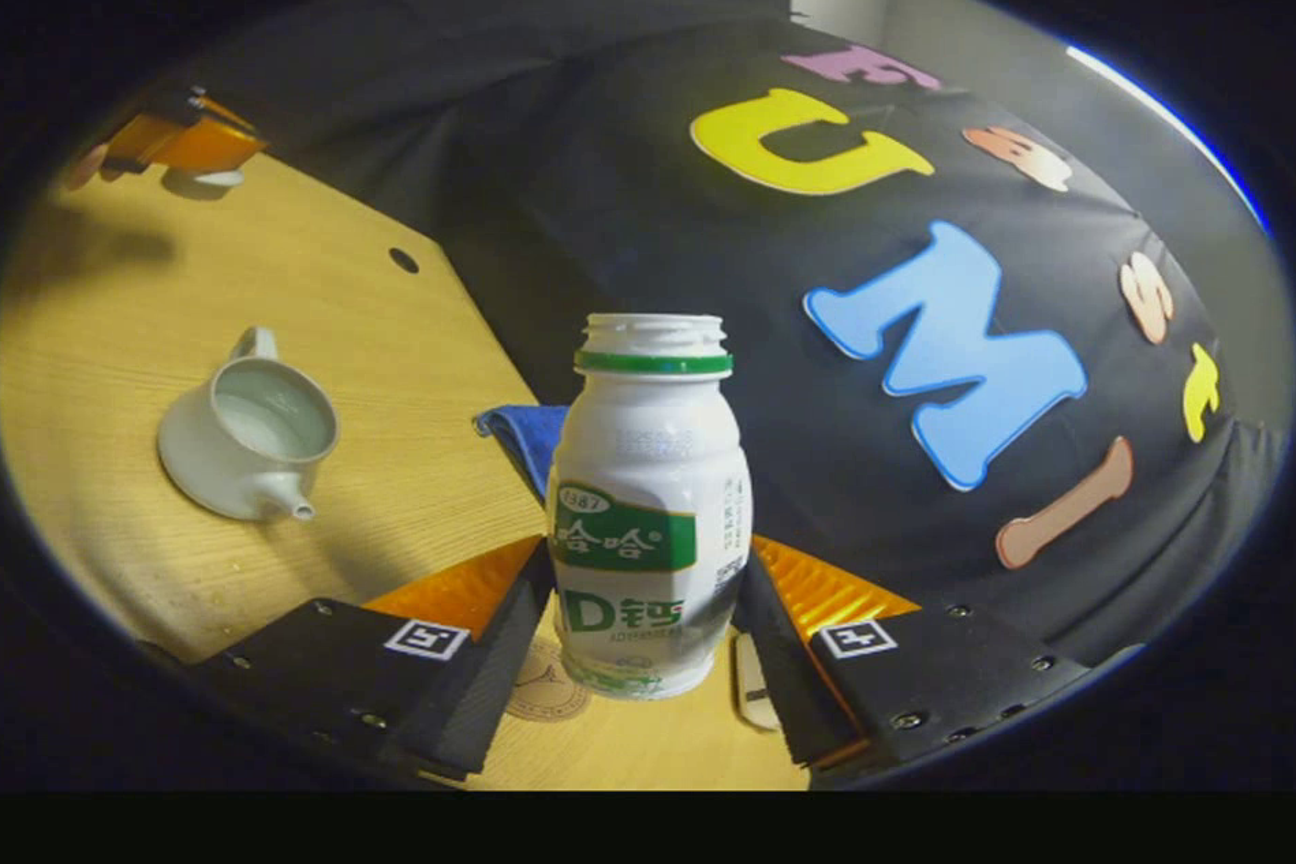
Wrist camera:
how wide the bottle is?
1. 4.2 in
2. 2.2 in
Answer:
2
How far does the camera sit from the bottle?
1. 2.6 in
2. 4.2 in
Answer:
2
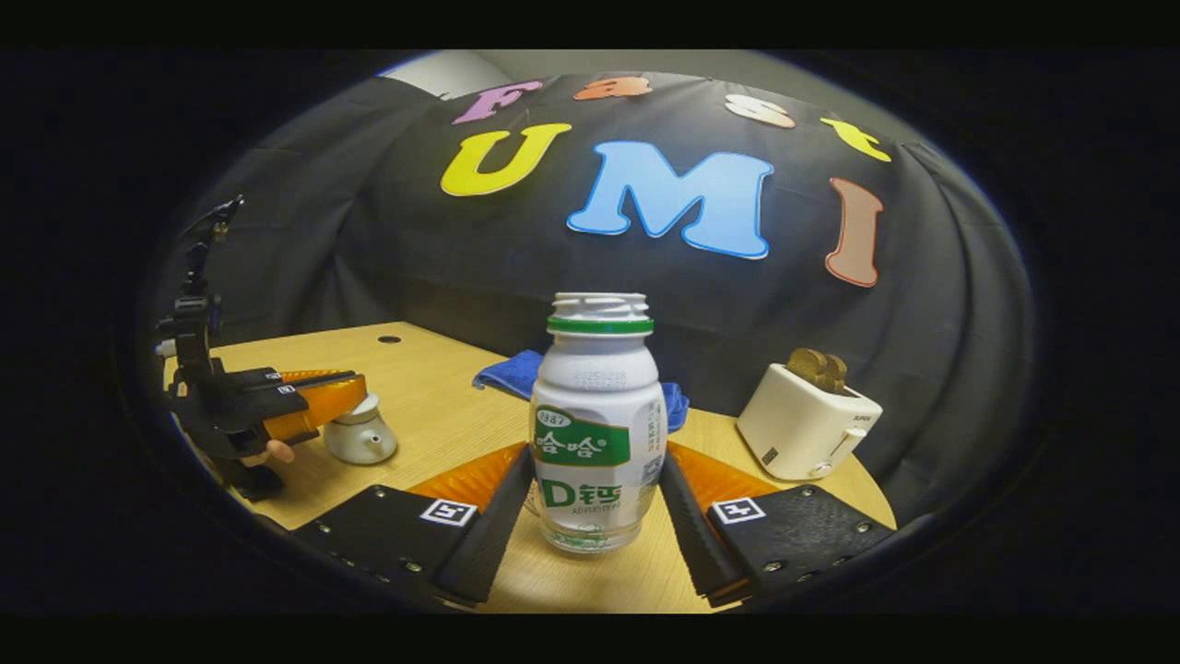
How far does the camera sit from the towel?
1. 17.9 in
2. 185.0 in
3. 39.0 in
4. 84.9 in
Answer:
1
